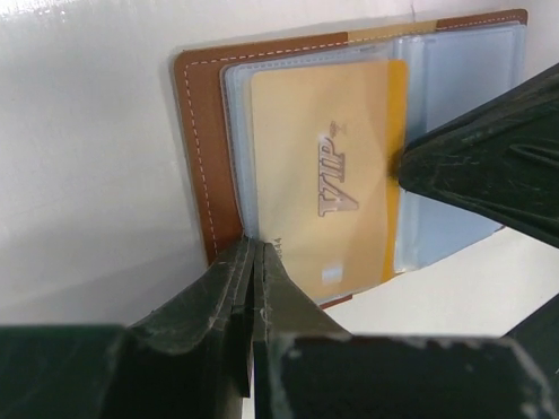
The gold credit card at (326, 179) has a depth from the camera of 15.3 cm.
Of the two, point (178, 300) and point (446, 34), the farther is point (446, 34).
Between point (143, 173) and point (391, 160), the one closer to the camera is point (143, 173).
